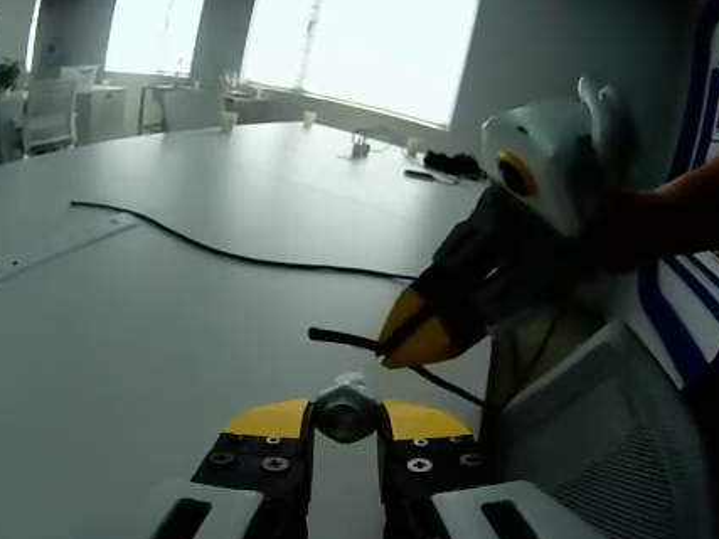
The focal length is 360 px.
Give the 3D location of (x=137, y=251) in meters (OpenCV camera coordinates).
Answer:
(-0.325, -0.021, 0.451)

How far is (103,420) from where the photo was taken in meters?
0.224

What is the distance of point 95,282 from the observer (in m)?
0.365

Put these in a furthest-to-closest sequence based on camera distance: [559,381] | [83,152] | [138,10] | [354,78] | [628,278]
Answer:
[138,10]
[354,78]
[628,278]
[83,152]
[559,381]

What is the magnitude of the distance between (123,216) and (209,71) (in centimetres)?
318.5

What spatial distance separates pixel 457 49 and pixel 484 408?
8.121 ft

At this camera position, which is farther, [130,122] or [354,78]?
[130,122]

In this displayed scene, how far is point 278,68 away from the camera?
267.3 centimetres

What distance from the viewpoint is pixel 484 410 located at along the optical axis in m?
0.353

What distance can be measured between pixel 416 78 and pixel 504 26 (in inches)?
30.06

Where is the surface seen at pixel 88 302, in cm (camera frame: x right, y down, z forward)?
(-31.9, 4.5, 33.2)

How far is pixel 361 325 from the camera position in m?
0.442

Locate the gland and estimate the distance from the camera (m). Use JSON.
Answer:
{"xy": [347, 406], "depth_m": 0.118}

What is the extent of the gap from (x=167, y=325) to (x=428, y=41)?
2564mm

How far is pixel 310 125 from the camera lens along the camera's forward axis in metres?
1.920

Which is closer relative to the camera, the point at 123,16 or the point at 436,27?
the point at 436,27

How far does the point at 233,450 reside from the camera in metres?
0.077

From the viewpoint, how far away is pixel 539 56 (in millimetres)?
1810
